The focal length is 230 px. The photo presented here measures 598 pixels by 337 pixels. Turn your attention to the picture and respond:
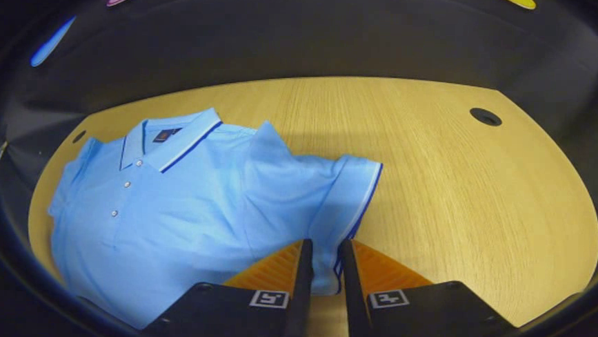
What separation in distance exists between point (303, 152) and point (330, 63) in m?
0.23

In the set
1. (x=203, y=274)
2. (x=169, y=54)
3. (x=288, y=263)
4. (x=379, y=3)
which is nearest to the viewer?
(x=288, y=263)

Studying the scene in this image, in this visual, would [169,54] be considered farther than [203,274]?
Yes

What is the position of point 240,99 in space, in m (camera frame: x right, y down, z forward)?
(-0.101, -0.129, 0.343)

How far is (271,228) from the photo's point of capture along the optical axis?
17.4 cm

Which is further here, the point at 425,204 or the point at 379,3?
the point at 379,3

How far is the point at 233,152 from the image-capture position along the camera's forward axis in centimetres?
24.0

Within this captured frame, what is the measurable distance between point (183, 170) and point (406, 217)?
0.24 meters

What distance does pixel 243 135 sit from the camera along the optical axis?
0.854 ft

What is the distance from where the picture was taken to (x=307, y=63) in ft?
1.16

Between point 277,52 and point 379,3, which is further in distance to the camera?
point 277,52

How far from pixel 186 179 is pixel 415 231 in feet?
0.77

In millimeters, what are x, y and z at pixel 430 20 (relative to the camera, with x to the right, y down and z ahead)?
(208, -277, 234)

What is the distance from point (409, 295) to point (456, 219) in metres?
0.14

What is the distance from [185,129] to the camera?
0.904 feet

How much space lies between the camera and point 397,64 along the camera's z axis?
336 millimetres

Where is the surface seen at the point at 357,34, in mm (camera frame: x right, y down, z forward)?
(90, -248, 289)

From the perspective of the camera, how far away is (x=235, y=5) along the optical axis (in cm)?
23.9

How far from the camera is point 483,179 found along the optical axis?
187mm

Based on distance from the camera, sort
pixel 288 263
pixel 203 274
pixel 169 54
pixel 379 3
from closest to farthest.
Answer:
pixel 288 263, pixel 203 274, pixel 379 3, pixel 169 54

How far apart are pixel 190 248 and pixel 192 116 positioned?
226mm

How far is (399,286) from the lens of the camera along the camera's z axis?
3.13 inches

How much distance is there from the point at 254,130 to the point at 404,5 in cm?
31.7
